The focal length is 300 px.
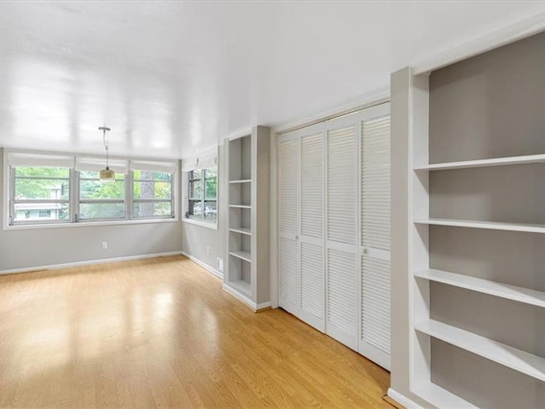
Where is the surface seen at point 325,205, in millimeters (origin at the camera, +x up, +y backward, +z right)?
(-14, -3026, 535)

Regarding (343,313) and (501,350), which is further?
(343,313)

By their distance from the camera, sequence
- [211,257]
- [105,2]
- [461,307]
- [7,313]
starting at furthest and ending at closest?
[211,257]
[7,313]
[461,307]
[105,2]

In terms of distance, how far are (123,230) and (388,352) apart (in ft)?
17.9

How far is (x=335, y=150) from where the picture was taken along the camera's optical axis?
2902 millimetres

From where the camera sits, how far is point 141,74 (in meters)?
2.02

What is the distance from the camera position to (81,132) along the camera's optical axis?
150 inches

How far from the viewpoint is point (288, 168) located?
139 inches

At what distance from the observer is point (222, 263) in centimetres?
492

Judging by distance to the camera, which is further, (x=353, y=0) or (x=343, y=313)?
(x=343, y=313)

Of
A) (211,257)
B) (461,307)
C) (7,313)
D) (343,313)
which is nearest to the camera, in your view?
(461,307)

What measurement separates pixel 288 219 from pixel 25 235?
15.9 ft

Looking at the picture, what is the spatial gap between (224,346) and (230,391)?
0.65m

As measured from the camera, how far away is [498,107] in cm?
175

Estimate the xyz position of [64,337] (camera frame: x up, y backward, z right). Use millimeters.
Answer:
(-1329, -2884, -2080)

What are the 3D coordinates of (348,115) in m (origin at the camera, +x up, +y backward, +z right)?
(0.82, -2.75, 0.70)

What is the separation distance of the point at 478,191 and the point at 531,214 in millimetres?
284

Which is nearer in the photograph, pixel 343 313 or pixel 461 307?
pixel 461 307

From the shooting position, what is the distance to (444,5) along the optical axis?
1359 millimetres

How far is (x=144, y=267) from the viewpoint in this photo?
558 centimetres

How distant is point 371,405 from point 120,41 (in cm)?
275

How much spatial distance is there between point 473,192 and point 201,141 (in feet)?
12.1

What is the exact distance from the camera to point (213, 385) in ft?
7.28
